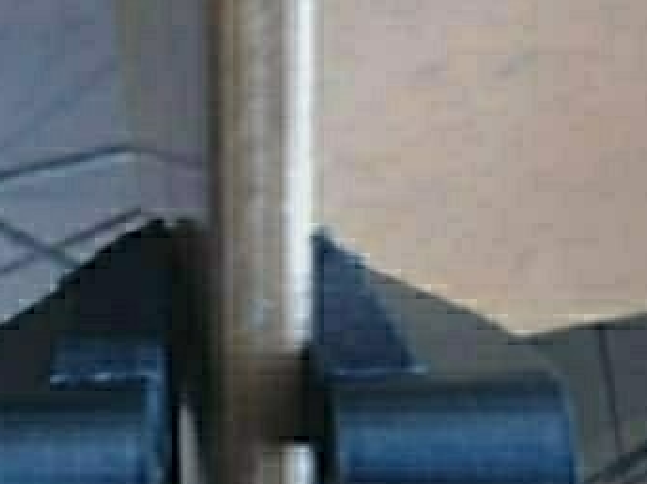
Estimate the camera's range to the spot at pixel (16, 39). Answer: 887 millimeters
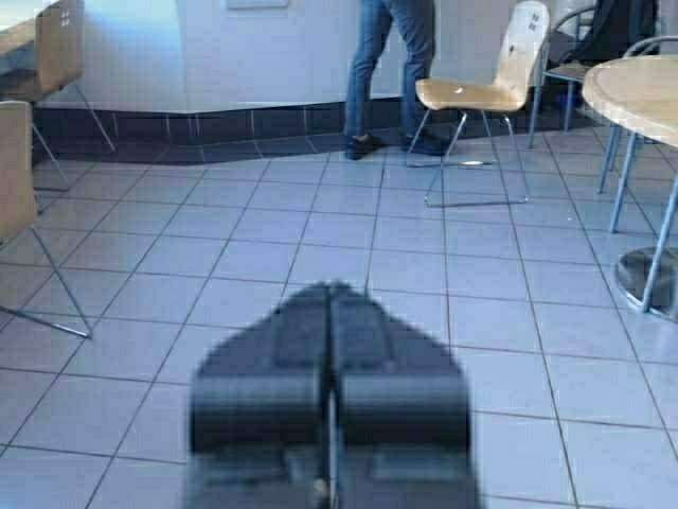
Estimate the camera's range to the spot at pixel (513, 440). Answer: 1684 millimeters
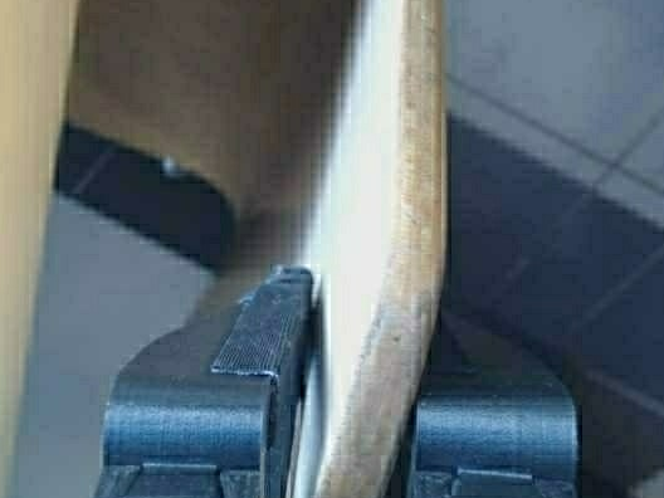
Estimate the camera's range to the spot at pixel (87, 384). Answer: 857 millimeters
